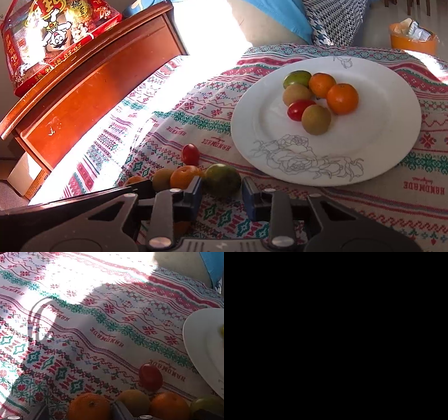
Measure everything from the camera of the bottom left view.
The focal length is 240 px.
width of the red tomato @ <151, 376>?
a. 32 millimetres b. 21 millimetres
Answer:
b
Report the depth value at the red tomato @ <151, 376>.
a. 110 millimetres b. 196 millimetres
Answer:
b
